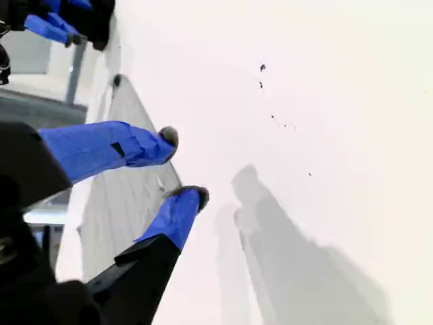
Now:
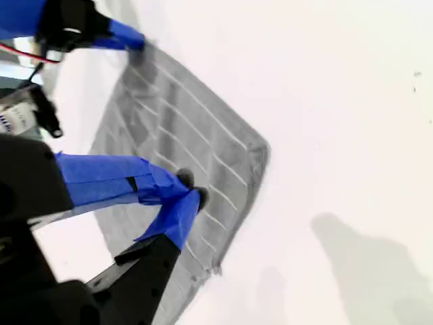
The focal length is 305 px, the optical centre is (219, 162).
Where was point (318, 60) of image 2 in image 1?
[205, 81]
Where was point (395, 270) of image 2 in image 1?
[252, 300]
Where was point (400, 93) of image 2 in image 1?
[251, 93]
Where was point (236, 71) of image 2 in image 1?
[161, 107]
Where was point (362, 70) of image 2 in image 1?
[229, 80]
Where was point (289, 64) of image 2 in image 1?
[189, 91]
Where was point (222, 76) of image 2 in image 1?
[153, 114]
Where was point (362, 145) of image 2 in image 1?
[228, 155]
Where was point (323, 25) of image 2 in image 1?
[209, 49]
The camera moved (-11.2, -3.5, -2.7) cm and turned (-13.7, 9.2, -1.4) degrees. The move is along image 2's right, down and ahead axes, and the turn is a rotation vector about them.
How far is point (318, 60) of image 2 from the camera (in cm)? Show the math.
Match in image 1: (205, 81)
Lens distortion: small
With the camera's turn undone = (205, 81) rotated by (13.7, -9.2, 1.4) degrees = (154, -8)
Parallax in x = 154 - 318 = -164 px
Pixels from centre = 154 - 219 = -65 px
Depth = (focal length * move right - pixels from centre * move ahead) / parallax = (305 * (-11.2) - (-65) * (-2.7)) / (-164) = (-3416 - 175.5) / (-164) = -3591.5 / (-164) = 21.9 cm
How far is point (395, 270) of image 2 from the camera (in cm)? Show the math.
Match in image 1: (252, 300)
Lens distortion: small
With the camera's turn undone = (252, 300) rotated by (13.7, -9.2, 1.4) degrees = (200, 219)
Parallax in x = 200 - 395 = -195 px
Pixels from centre = 200 - 219 = -19 px
Depth = (focal length * move right - pixels from centre * move ahead) / parallax = (305 * (-11.2) - (-19) * (-2.7)) / (-195) = (-3416 - 51.3) / (-195) = -3467.3 / (-195) = 17.8 cm
